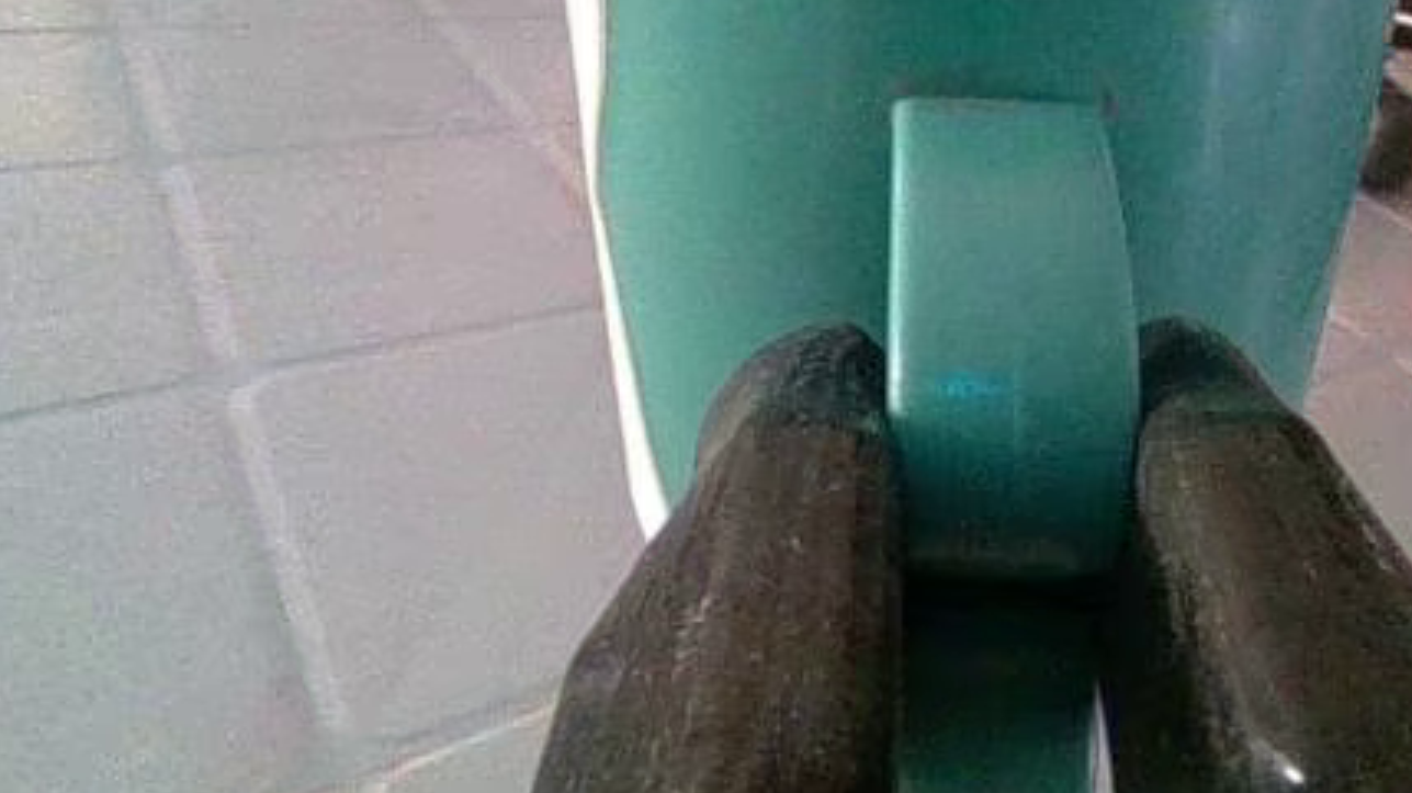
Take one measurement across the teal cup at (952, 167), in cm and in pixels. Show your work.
True span ≈ 7.4 cm
Edge pixels: (587, 125), (1343, 212)
Apparent span = √((1343 - 587)² + (212 - 125)²) = 761 px
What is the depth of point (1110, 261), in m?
0.083
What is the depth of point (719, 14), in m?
0.106
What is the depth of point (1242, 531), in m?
0.067
